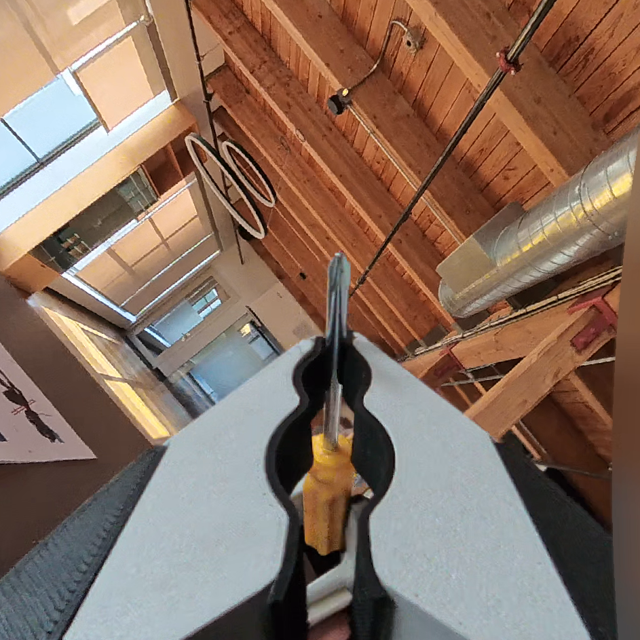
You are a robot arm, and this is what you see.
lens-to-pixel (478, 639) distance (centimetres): 5.9
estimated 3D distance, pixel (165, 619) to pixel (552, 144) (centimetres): 306.8
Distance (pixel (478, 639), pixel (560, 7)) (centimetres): 310.7
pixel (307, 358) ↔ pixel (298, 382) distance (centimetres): 1.0
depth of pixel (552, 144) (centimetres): 277.0
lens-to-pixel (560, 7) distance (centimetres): 262.3
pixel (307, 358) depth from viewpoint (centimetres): 12.1
